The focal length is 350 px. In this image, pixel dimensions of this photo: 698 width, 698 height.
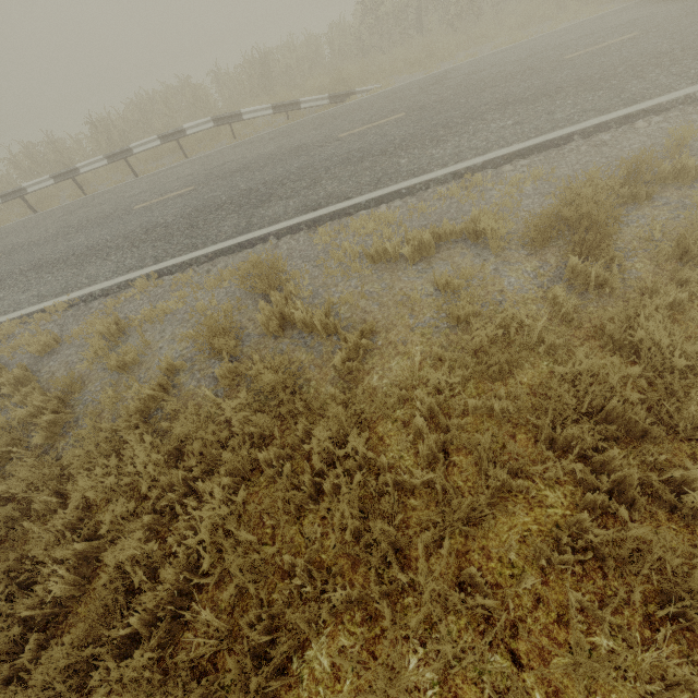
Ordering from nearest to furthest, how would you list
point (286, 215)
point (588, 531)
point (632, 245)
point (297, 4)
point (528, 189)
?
1. point (588, 531)
2. point (632, 245)
3. point (528, 189)
4. point (286, 215)
5. point (297, 4)

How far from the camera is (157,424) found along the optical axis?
4379mm

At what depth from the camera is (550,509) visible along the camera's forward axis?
284 centimetres

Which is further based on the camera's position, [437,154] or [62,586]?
[437,154]

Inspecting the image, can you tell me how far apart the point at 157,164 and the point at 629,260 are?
578 inches

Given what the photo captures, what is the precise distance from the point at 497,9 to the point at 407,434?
20.8 metres

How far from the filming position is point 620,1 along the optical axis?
1197 centimetres

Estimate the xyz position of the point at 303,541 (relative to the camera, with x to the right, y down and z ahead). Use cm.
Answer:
(-41, 174, 316)

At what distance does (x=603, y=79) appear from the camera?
726 centimetres

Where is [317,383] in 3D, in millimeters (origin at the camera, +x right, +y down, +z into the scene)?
(-364, 402, 4082)

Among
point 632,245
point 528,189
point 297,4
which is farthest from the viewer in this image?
point 297,4

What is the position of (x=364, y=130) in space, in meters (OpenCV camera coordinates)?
(0.40, -5.56, 8.88)

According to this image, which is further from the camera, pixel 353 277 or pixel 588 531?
pixel 353 277

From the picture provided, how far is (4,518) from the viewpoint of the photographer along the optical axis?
4.04 m

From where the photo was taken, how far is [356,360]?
14.1ft

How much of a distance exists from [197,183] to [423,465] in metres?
9.64

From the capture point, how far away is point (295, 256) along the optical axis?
6.16m

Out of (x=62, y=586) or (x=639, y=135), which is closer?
(x=62, y=586)

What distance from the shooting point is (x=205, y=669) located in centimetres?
272

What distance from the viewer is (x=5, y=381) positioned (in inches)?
209

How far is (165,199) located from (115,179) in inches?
258

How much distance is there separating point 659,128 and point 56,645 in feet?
33.6

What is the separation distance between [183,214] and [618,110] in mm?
9089
